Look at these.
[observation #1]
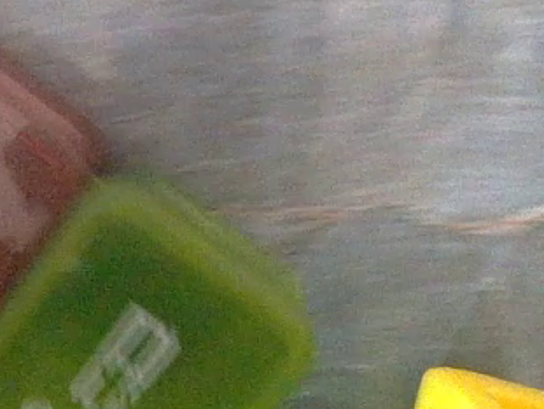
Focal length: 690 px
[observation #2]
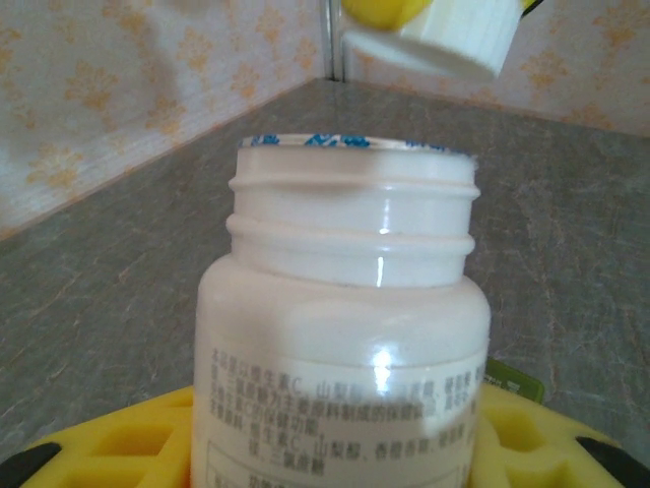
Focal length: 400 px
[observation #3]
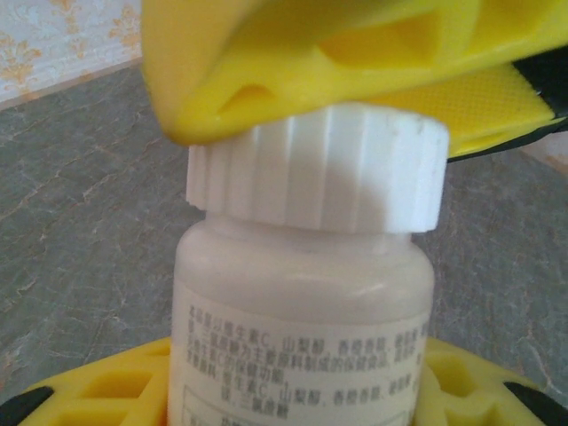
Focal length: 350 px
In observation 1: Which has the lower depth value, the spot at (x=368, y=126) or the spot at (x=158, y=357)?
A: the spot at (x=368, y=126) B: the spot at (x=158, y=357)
B
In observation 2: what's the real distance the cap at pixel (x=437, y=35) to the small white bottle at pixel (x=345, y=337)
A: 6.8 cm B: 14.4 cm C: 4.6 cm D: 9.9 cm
A
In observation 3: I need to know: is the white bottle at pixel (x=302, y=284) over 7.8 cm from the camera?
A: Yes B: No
B
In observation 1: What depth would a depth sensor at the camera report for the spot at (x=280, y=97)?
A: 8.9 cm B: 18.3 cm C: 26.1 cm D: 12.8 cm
A
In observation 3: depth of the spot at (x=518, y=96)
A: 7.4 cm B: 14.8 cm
A
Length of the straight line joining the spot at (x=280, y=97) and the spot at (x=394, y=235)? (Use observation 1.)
2.4 cm
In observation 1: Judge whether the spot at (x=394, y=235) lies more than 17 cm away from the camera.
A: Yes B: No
B
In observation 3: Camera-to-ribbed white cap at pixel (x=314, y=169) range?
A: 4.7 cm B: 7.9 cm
A
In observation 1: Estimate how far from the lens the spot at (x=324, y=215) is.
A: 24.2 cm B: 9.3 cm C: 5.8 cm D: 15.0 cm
B
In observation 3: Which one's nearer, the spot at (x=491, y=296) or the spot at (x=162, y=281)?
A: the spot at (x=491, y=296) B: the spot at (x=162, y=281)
B
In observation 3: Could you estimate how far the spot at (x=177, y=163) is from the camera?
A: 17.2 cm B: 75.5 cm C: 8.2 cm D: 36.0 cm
D
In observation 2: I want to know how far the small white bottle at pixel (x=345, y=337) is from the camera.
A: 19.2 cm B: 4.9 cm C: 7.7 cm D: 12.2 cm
B
